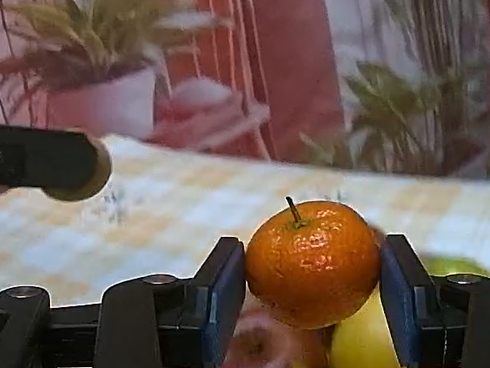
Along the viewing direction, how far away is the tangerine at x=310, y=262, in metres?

0.132 m

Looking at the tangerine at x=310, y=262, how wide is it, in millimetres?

29 mm

